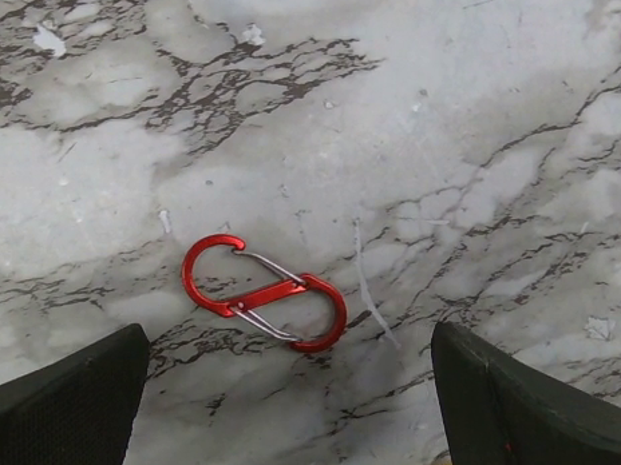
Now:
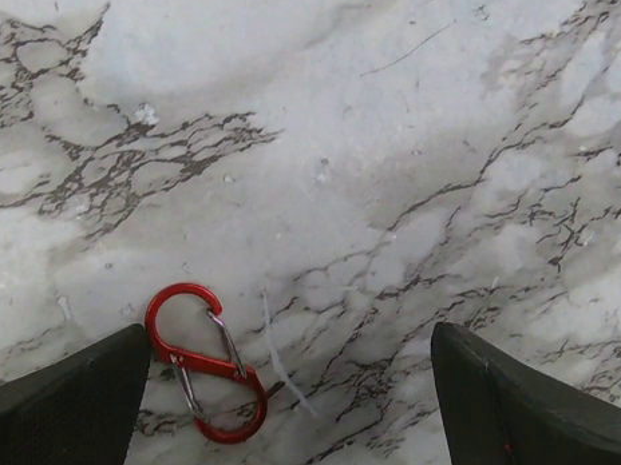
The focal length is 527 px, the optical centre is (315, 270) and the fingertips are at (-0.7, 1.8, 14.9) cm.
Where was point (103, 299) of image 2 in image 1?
[202, 216]
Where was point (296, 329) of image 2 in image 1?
[386, 259]
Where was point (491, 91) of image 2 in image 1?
[594, 31]
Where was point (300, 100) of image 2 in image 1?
[403, 30]
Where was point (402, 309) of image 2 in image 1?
[490, 247]
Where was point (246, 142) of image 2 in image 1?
[348, 68]
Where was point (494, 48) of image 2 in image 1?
out of view
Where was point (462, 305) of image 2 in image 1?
[549, 248]
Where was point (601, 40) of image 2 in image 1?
out of view
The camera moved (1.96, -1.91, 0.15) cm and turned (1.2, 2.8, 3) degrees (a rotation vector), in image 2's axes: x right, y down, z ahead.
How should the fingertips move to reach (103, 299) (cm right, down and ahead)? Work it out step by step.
Same point in image 1: (202, 216)
Lens distortion: small
With the camera's turn undone = (202, 216) rotated by (-1.2, -2.8, -3) degrees = (173, 233)
Shift in x = 173 - 103 = 70 px
Pixels from centre = 173 - 315 = -142 px
Depth = (focal length · move right - pixels from centre · move ahead) / shift = (527 · 1.96 - (-142) · 0.15) / 70 = (1032.92 - (-21.3)) / 70 = 1054.22 / 70 = 15.1 cm
Right of the camera = (x - centre x) · depth / focal length = (103 - 315) · 15.1 / 527 = -6.1 cm
Down from the camera = (y - centre y) · depth / focal length = (299 - 270) · 15.1 / 527 = 0.8 cm
From the fingertips = (right, down, depth) - fingertips = (-6.1, 0.8, 15.1) - (-0.7, 1.8, 14.9) = (-5.4, -1.0, 0.2) cm
Would the fingertips close on that exact spot? no
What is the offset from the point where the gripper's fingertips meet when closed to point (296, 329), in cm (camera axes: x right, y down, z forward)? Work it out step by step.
Same point in image 1: (386, 259)
Lens distortion: small
With the camera's turn undone = (386, 259) rotated by (-1.2, -2.8, -3) degrees = (360, 267)
Shift in x = 360 - 296 = 64 px
Pixels from centre = 360 - 315 = 45 px
Depth = (focal length · move right - pixels from centre · move ahead) / shift = (527 · 1.96 - 45 · 0.15) / 64 = (1032.92 - 6.75) / 64 = 1026.17 / 64 = 16.0 cm
Right of the camera = (x - centre x) · depth / focal length = (296 - 315) · 16.0 / 527 = -0.6 cm
Down from the camera = (y - centre y) · depth / focal length = (329 - 270) · 16.0 / 527 = 1.8 cm
From the fingertips = (right, down, depth) - fingertips = (-0.6, 1.8, 16.0) - (-0.7, 1.8, 14.9) = (0.1, 0.0, 1.1) cm
Would the fingertips close on that exact spot? maybe
